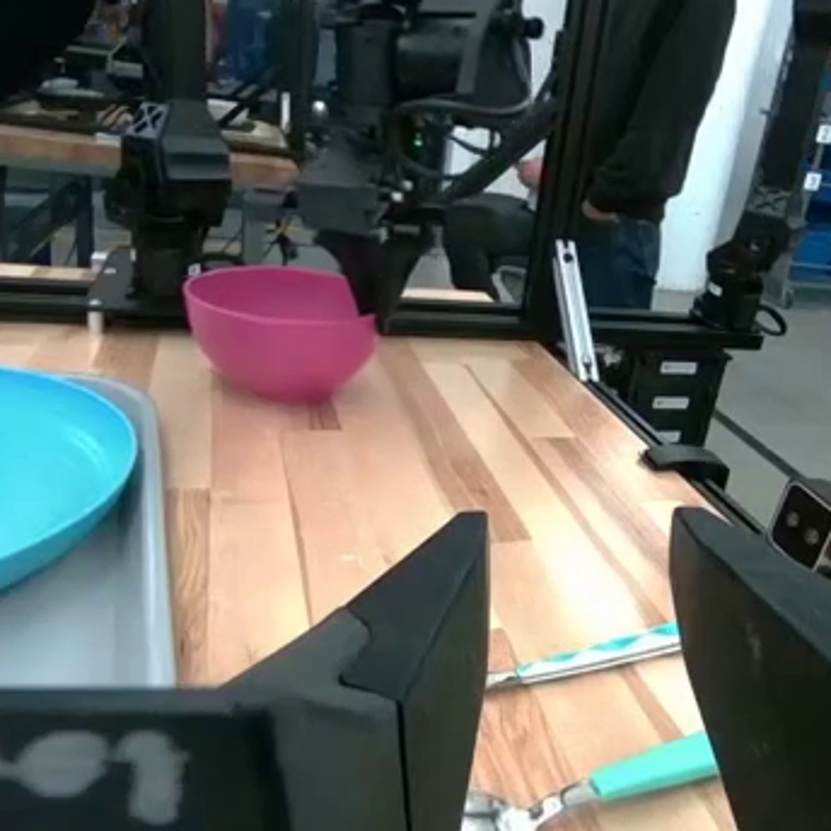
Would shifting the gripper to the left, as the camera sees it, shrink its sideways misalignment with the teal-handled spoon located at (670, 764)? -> No.
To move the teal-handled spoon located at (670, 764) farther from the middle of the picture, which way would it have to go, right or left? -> Right.
